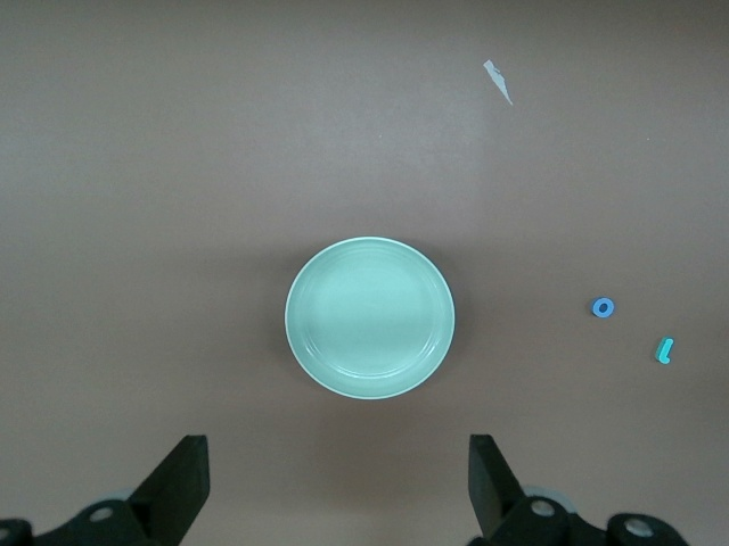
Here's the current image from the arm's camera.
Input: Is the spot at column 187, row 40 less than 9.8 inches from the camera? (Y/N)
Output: N
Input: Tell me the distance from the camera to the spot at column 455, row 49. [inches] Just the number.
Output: 18.8
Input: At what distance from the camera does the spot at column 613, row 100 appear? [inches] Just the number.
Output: 19.2
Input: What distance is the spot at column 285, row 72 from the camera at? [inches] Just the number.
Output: 19.1
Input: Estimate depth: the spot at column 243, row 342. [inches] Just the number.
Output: 21.6
